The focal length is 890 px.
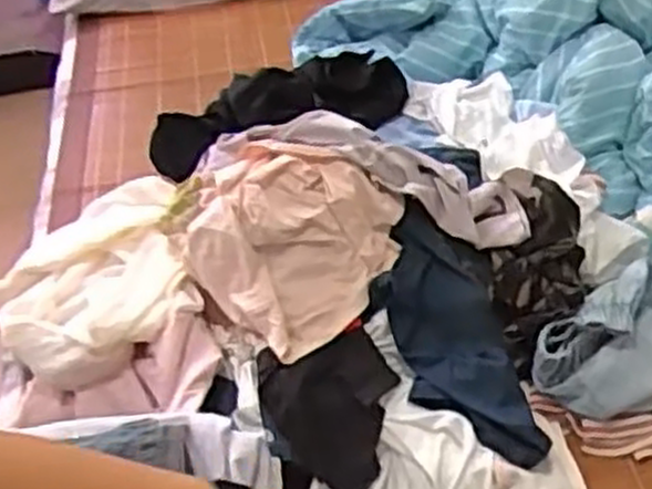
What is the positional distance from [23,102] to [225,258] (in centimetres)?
164.8

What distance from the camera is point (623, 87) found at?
48.17 inches

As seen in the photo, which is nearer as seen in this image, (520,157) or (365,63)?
(520,157)

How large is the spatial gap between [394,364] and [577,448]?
237 millimetres

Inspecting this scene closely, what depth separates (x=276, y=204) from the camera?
43.34 inches

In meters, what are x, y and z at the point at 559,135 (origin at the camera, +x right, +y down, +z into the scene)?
(0.327, -0.153, 1.209)

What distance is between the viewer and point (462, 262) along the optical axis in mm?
1104

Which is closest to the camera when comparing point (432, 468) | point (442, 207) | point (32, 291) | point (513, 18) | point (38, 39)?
point (432, 468)

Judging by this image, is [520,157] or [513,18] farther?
[513,18]

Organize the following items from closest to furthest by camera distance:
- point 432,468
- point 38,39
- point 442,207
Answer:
point 432,468 → point 442,207 → point 38,39

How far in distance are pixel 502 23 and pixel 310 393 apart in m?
0.740

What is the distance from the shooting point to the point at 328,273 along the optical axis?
42.58 inches

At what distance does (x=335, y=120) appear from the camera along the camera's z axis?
115.6 centimetres

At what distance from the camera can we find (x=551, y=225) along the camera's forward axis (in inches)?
42.28

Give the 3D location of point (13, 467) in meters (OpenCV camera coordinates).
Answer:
(-0.127, 0.093, 0.408)

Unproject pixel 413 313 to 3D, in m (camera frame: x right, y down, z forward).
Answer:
(0.106, 0.083, 1.064)

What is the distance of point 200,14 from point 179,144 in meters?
0.560

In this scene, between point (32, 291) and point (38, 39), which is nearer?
point (32, 291)

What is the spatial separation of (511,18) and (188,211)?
61.2cm

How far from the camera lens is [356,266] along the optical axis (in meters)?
1.087

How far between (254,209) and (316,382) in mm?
219

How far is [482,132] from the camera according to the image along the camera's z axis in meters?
1.278

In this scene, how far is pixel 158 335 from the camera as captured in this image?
1122mm
